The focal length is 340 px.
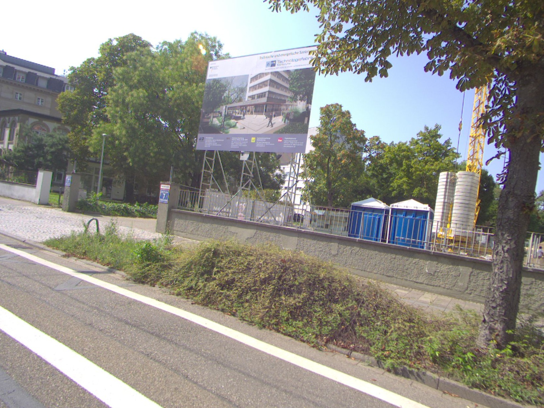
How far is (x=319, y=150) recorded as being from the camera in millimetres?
40201

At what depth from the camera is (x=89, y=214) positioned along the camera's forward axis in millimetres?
17577

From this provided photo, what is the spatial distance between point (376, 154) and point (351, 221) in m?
28.9

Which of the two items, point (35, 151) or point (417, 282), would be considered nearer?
point (417, 282)

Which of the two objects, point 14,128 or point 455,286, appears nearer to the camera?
point 455,286

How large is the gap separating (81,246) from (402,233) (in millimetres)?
8198

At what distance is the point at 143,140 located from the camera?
2550 centimetres

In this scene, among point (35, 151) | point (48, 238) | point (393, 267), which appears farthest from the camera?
point (35, 151)

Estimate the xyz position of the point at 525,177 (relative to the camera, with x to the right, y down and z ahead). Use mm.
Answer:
(3119, -309, 3979)

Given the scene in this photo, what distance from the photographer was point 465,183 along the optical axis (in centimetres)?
2637

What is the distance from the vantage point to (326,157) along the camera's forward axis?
39.3 m

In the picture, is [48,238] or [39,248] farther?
[48,238]

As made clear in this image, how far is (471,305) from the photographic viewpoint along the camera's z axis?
7137 millimetres

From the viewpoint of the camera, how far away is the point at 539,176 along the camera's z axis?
3.94 m

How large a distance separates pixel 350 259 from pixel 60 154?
31097mm

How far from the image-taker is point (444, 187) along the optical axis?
27697 millimetres

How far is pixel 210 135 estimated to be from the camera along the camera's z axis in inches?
528

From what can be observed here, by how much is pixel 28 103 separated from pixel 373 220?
6722 centimetres

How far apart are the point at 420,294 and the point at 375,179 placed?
1529 inches

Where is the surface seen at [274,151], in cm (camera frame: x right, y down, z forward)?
(10, -175, 1165)

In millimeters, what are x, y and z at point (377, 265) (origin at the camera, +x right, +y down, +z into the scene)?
(2835, 1591, 8805)

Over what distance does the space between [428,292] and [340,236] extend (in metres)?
3.44

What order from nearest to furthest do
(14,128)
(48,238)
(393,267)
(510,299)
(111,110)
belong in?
1. (510,299)
2. (393,267)
3. (48,238)
4. (111,110)
5. (14,128)
